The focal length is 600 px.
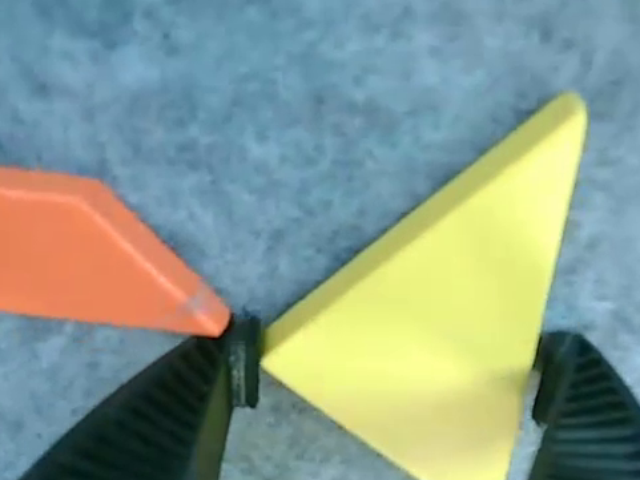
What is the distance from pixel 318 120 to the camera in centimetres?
9.2

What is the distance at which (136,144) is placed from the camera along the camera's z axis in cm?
9.6

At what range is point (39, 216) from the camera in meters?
0.091

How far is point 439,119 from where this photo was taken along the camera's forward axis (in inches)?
3.60

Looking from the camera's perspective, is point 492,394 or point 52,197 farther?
point 492,394

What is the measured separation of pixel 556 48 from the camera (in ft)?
0.280

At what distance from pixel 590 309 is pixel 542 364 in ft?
0.043

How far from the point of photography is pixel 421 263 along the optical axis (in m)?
0.095

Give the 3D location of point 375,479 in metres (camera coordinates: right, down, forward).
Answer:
(0.012, 0.053, 0.136)

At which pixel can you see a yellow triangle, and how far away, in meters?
(441, 294), 0.098 meters

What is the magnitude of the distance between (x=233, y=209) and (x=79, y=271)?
2.7cm

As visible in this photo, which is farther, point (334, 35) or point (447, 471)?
point (447, 471)

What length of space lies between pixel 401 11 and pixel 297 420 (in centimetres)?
8.4

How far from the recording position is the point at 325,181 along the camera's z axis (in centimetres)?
9.8

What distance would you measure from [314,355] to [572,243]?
4.7cm

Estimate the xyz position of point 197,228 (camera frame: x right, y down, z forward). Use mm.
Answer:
(-21, -2, 103)

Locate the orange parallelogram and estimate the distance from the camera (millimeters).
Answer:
(31, 250), 95 millimeters

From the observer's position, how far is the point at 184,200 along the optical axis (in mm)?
100
